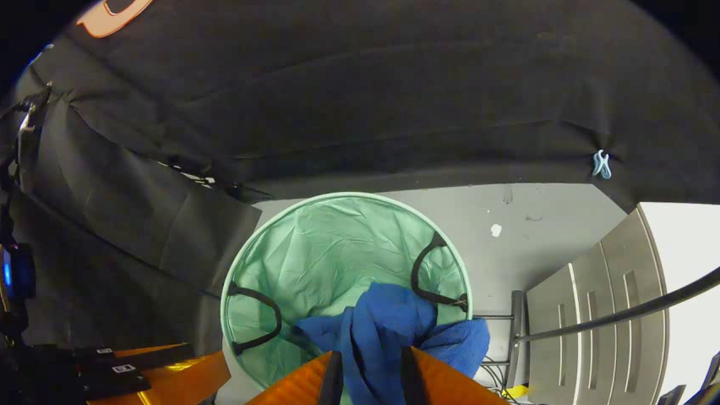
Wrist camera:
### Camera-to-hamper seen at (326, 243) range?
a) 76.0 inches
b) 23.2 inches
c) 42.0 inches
b

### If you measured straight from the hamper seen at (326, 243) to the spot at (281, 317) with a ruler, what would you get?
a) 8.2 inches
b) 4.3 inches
a

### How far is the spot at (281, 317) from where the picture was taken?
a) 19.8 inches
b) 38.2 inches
a

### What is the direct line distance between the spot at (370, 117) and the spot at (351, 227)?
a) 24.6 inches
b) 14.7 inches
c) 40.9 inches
b

